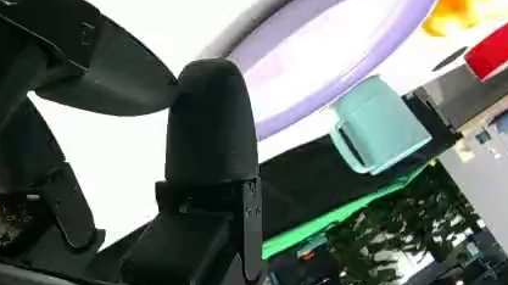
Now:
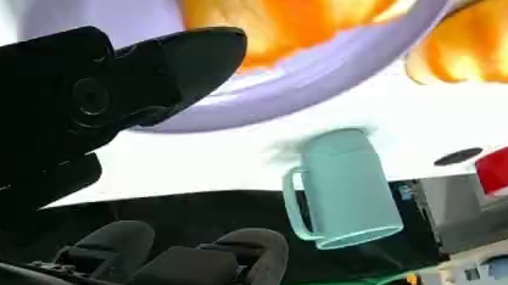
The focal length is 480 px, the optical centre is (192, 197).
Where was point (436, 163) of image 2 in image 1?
[434, 70]
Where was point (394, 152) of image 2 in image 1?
[397, 76]
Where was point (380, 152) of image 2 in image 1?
[390, 82]
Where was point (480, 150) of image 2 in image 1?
[466, 48]
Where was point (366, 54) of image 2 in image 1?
[383, 42]
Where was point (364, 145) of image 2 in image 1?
[383, 87]
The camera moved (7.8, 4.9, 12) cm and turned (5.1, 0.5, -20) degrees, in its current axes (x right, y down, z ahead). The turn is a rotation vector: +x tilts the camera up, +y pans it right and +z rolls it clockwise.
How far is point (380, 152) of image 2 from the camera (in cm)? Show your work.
Same point in image 1: (390, 82)
Lens distortion: small
Corrected for the turn = (390, 82) rotated by (-5.1, -0.5, 20) degrees = (403, 198)
Shift in y = 198 - 152 = 46 px
Pixels from centre = 198 - 197 = 1 px
Depth = (focal length * move down - pixels from centre * move ahead) / shift = (480 * 4.9 - 1 * 12) / 46 = (2352 - 12) / 46 = 2340 / 46 = 50.9 cm
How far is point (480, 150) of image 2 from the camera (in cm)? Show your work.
Same point in image 1: (466, 48)
Lens distortion: small
Corrected for the turn = (466, 48) rotated by (-5.1, -0.5, 20) degrees = (483, 192)
Shift in y = 192 - 150 = 42 px
Pixels from centre = 192 - 197 = -5 px
Depth = (focal length * move down - pixels from centre * move ahead) / shift = (480 * 4.9 - (-5) * 12) / 42 = (2352 - (-60)) / 42 = 2412 / 42 = 57.4 cm
